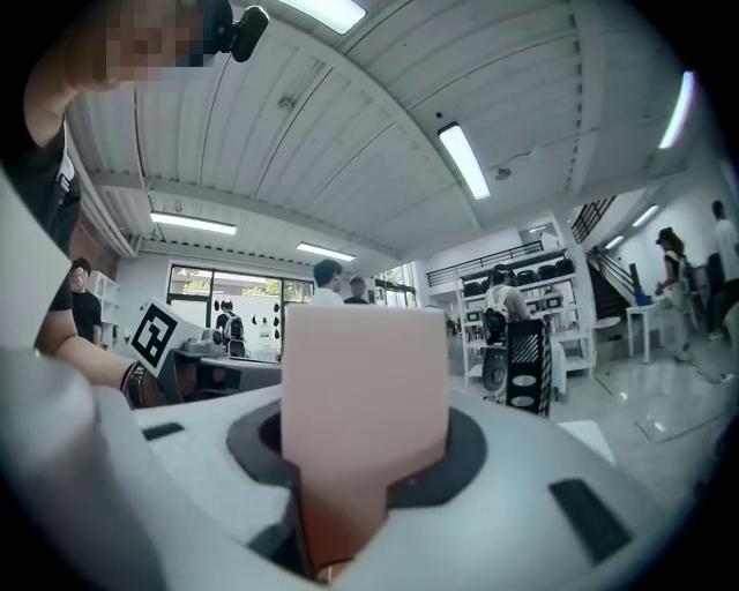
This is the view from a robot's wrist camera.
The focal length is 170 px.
**Question:** hey which is further back, point (282, 236) or point (492, 277)
Answer in a sentence.
**Answer:** Point (282, 236) is further away.

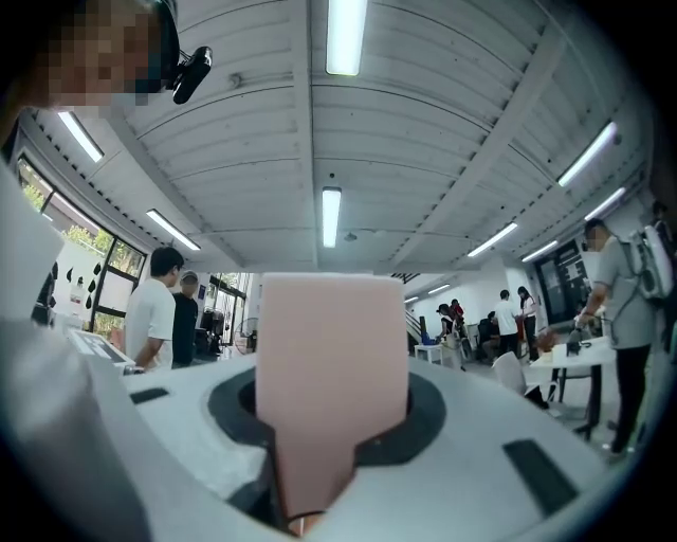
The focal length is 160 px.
**Question:** hey which is further back, point (473, 220) or point (244, 259)
Answer in a sentence.
**Answer:** Point (244, 259) is further away.

